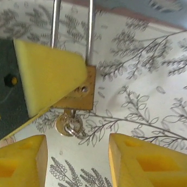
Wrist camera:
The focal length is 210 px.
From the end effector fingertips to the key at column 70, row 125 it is 4.5 cm.
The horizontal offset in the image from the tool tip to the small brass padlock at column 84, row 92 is 0.4 cm to the right.
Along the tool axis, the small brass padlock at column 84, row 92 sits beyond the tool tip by 2.9 cm.
